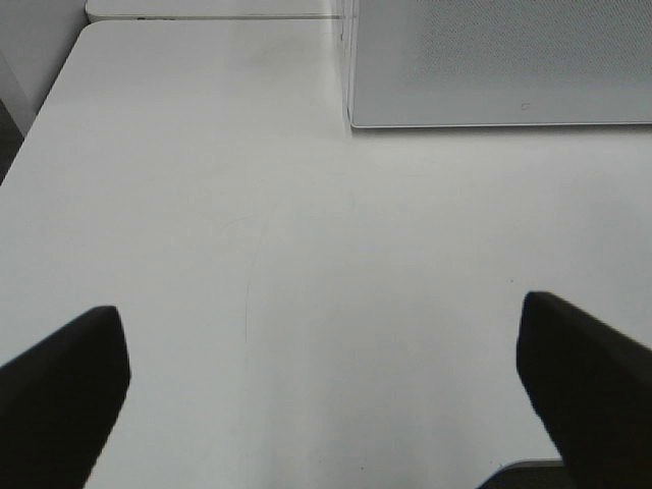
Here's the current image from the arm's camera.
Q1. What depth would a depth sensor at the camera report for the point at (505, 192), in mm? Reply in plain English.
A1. The range from the camera to the point at (505, 192) is 481 millimetres.

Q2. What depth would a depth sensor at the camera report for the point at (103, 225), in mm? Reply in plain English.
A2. The range from the camera to the point at (103, 225) is 457 millimetres.

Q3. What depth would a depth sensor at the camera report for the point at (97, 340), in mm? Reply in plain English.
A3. The range from the camera to the point at (97, 340) is 106 millimetres.

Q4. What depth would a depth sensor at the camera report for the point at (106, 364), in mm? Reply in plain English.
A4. The range from the camera to the point at (106, 364) is 110 millimetres.

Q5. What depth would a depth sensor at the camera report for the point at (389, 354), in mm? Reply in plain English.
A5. The range from the camera to the point at (389, 354) is 373 millimetres.

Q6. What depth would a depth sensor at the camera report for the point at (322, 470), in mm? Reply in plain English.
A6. The range from the camera to the point at (322, 470) is 321 millimetres.

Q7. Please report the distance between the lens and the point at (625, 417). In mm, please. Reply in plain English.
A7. Along the camera's viewing axis, the point at (625, 417) is 85 millimetres out.

